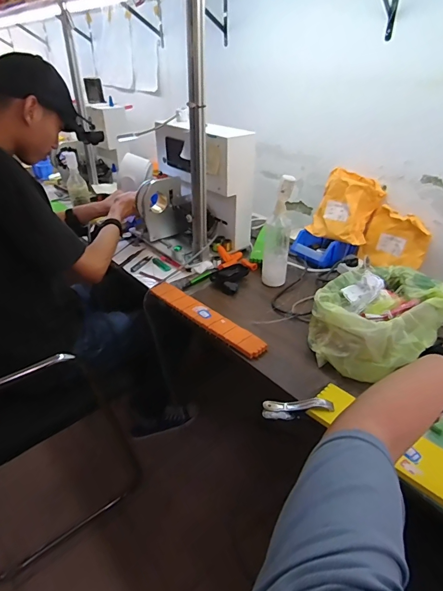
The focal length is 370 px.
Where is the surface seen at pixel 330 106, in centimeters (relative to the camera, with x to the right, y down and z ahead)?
(30.9, -53.7, 106.3)

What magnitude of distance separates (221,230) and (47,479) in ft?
3.37

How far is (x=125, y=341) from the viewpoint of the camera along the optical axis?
987 millimetres

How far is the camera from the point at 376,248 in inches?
39.92

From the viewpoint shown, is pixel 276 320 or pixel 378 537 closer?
pixel 378 537

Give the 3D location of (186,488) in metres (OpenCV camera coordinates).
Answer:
(-0.113, 0.620, 1.199)

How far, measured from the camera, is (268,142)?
1.23 meters

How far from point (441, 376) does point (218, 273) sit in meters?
0.62

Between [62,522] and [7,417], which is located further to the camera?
[62,522]

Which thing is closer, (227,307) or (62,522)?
(227,307)

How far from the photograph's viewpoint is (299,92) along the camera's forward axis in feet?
3.62

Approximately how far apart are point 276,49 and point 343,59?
246 millimetres

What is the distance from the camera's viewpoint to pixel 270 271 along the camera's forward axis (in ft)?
3.18

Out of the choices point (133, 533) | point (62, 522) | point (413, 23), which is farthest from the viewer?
point (62, 522)

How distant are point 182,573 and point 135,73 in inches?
76.71

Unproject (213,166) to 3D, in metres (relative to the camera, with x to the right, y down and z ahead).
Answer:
(-0.022, -0.337, 0.980)

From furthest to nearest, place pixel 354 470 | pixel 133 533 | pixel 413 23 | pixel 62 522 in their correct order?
pixel 62 522 > pixel 133 533 > pixel 413 23 > pixel 354 470

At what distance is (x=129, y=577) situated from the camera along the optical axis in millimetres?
985

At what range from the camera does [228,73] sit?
1.27 meters

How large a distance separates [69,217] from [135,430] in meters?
0.75

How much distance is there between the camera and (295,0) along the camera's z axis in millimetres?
1020

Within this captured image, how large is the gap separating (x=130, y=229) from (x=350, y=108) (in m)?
0.75

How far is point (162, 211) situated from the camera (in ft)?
3.66
